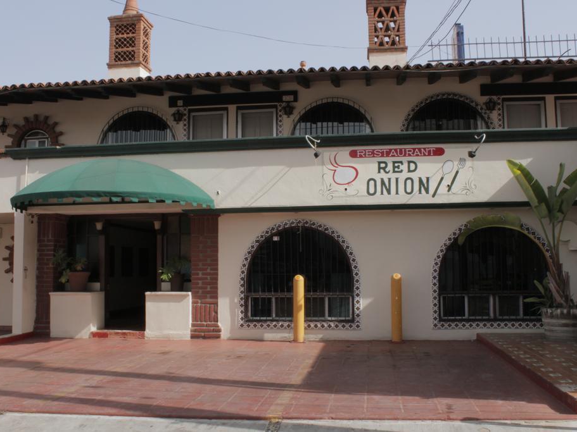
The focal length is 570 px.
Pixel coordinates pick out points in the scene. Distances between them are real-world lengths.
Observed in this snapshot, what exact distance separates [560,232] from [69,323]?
34.2 feet

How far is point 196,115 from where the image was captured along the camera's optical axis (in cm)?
1450

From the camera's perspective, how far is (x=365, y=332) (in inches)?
459

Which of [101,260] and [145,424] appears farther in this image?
[101,260]

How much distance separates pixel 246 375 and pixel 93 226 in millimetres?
6683

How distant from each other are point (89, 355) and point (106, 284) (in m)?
3.02

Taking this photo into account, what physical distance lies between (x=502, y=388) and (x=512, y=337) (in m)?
3.46

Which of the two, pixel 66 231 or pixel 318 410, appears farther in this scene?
pixel 66 231

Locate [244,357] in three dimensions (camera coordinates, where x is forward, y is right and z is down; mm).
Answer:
(10265, -794, 2566)

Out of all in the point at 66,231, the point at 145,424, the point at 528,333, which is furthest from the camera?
the point at 66,231

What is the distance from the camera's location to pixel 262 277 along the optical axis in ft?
39.7

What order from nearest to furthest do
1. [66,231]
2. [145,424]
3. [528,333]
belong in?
[145,424]
[528,333]
[66,231]

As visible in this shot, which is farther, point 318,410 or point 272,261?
point 272,261

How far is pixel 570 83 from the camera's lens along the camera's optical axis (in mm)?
13379

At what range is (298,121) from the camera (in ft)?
46.0

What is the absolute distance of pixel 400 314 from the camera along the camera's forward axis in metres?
11.3

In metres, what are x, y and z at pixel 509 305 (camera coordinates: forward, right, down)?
(11.52, 4.50, 1.82)

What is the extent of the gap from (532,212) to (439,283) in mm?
2337

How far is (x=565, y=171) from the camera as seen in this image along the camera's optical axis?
36.7ft

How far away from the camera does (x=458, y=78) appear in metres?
13.5

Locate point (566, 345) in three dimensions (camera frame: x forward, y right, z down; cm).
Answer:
(978, 481, 225)

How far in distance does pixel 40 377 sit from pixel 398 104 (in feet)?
31.8

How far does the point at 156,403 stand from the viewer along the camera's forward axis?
732 centimetres
